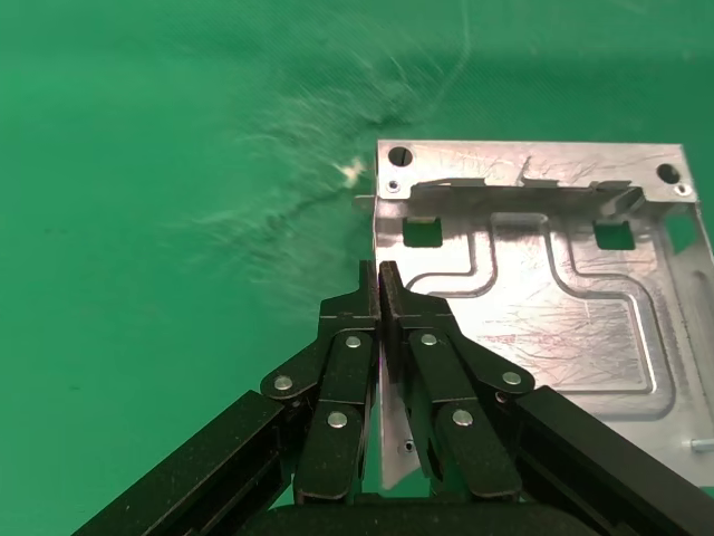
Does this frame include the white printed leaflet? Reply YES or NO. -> NO
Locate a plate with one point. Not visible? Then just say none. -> <571, 323>
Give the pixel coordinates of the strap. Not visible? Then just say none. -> none
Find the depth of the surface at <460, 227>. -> 17.5 cm
